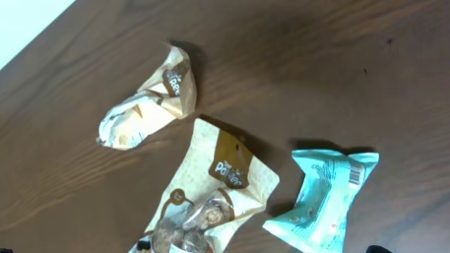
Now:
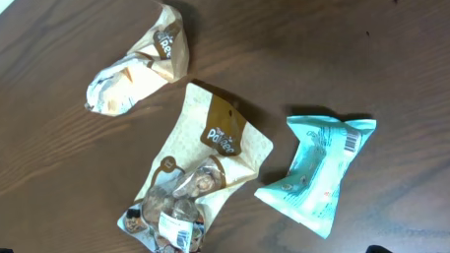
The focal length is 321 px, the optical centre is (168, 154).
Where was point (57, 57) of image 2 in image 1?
[70, 94]
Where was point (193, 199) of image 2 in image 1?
[202, 231]
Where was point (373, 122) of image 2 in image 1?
[376, 155]
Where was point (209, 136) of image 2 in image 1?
[217, 169]
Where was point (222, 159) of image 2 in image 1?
[230, 192]
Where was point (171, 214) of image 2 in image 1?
[181, 246]
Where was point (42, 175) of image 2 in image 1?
[54, 207]
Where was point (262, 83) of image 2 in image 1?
[267, 118]
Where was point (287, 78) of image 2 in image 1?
[290, 113]
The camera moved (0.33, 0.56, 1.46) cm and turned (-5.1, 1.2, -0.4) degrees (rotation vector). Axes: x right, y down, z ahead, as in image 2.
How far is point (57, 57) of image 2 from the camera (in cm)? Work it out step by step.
Same point in image 1: (70, 94)
Lens distortion: small
With the camera's turn undone = (70, 94) rotated by (5.1, -1.2, 0.4) degrees = (61, 63)
Parallax in y = 63 - 57 = 6 px, too small to triangulate
Estimated depth ≈ 56.3 cm
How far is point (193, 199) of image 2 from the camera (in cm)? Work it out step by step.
Same point in image 1: (202, 231)
Lens distortion: small
With the camera's turn undone = (202, 231) rotated by (5.1, -1.2, 0.4) degrees = (194, 201)
Parallax in y = 201 - 199 = 2 px, too small to triangulate
Estimated depth ≈ 39.8 cm
